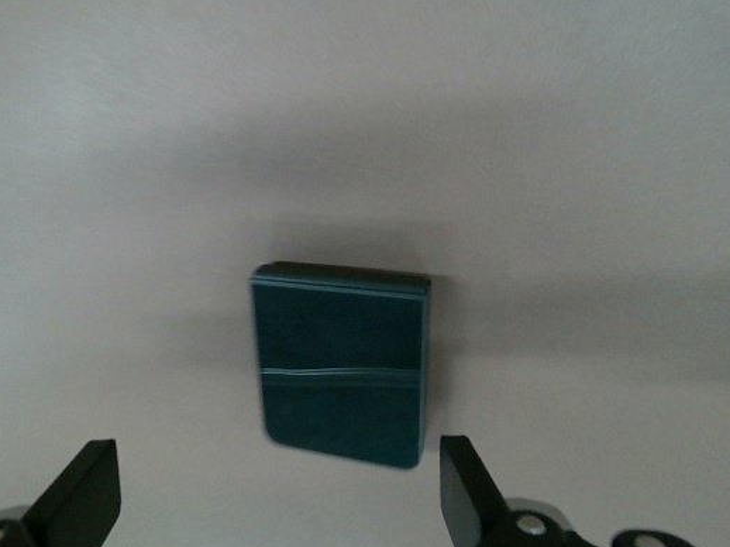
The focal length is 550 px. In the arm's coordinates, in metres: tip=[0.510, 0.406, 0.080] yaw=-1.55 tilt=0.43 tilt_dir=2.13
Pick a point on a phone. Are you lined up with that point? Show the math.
Phone: at (340, 368)
Spot straight below the gripper: (335, 363)
Error right in the picture ≈ 0.002 m
Error up in the picture ≈ -0.002 m
Picture right, in the arm's axes = (cos(yaw), sin(yaw)) = (cos(-1.55), sin(-1.55)) = (0.021, -1.000)
Picture up, in the arm's axes = (-sin(yaw), cos(yaw)) = (1.000, 0.021)
Move = error right × picture right + error up × picture up = 0.002 × (0.021, -1.000) + (-0.002) × (1.000, 0.021) = (-0.002, -0.002) m
New position = tip + move = (0.510, 0.406) + (-0.002, -0.002) = (0.508, 0.404) m
Distance to move = √((-0.002)² + (-0.002)²) = 0.003 m
Lined up (within 0.02 m)? 0.003 < 0.02, so yes
